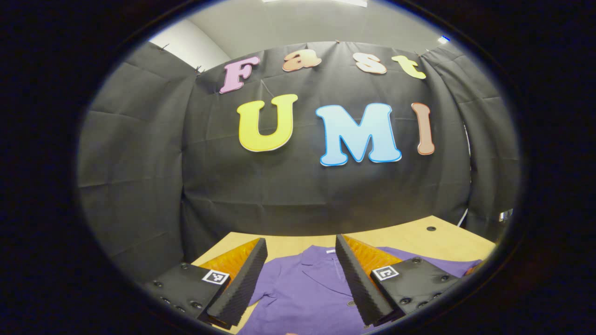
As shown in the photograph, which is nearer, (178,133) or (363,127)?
(363,127)

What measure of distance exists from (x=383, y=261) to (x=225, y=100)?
3.510 feet

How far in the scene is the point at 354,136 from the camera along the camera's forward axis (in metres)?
0.611

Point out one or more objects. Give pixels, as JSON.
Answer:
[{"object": "purple garment", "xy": [308, 288]}, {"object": "table", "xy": [419, 237]}]

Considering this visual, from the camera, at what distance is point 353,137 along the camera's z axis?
61.2 centimetres

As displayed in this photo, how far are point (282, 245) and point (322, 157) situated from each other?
1.586 feet

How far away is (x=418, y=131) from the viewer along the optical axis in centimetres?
56.2

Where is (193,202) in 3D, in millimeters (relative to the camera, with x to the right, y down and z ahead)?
(-684, 238, 785)

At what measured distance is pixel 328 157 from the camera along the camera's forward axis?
2.088ft

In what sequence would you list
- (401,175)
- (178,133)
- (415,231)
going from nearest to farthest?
(415,231) < (401,175) < (178,133)

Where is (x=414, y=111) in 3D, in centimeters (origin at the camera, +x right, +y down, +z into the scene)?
(62.5, -35.9, 55.2)

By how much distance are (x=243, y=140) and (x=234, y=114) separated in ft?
0.687

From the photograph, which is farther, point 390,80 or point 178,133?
point 178,133

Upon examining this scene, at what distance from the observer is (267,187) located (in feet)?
2.303

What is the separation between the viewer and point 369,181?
0.622 metres

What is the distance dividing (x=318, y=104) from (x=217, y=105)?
658mm

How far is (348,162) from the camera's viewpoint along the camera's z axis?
624mm

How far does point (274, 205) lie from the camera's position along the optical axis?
69.7cm
